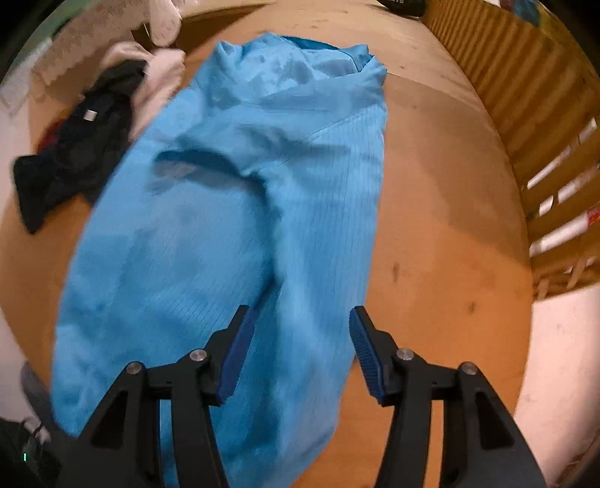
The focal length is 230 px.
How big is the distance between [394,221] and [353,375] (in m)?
0.146

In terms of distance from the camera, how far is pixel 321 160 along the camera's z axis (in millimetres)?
217

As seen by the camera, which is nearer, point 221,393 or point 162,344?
point 221,393

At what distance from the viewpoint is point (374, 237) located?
0.197 metres

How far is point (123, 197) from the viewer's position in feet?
0.675

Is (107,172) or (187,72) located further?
(187,72)

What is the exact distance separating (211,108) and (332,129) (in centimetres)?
15.4

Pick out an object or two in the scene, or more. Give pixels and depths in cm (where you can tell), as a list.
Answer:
- wooden desk (443,210): 21.5 cm
- slatted wooden railing (525,124)

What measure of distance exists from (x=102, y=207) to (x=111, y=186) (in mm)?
30

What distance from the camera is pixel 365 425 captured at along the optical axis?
6.07 inches

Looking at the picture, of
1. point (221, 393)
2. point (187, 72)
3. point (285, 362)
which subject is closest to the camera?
point (221, 393)

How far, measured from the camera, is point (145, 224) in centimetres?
19.8

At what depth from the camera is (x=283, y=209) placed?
193mm

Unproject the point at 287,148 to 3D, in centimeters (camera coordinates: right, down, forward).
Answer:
(-1.2, -10.3, 21.4)

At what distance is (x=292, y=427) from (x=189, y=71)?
21.58 inches

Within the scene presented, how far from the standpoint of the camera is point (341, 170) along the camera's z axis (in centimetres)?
21.3

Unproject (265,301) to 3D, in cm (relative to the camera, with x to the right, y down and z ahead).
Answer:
(-2.7, 4.0, 18.1)

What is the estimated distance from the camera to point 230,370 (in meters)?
0.079
